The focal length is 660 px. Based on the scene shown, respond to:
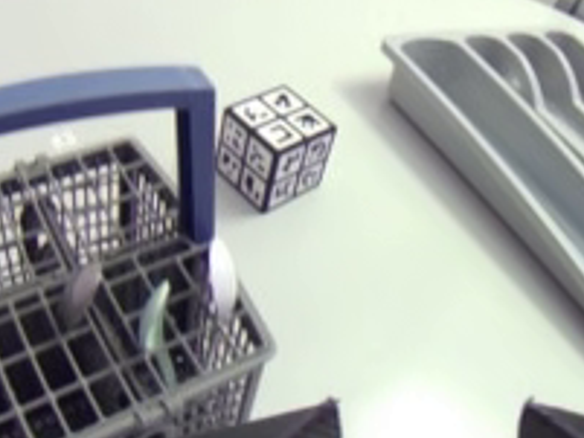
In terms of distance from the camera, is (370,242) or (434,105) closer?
(370,242)

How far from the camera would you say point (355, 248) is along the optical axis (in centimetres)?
48.2

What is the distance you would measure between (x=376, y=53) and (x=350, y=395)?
408 mm

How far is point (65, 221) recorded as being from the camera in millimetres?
318

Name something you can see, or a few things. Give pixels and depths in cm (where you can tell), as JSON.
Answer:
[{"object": "small black-and-white marker cube", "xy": [277, 146], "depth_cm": 45.2}, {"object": "grey drawer tray", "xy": [527, 169]}]

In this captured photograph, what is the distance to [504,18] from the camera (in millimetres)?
823

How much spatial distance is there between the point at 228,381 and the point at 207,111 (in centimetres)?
10.6

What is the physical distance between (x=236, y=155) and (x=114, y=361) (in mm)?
248

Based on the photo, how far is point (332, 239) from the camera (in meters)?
0.48

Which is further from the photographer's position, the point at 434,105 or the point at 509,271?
the point at 434,105

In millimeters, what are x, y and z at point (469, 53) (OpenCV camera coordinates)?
(167, -163, 609)

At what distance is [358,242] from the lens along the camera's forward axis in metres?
0.49

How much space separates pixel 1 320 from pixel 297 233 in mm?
264

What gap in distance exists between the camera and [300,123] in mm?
476

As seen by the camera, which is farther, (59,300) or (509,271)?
(509,271)

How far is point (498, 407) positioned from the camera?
405 millimetres

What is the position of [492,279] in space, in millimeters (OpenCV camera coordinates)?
(153, 47, 485)

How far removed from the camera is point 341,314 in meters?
0.44
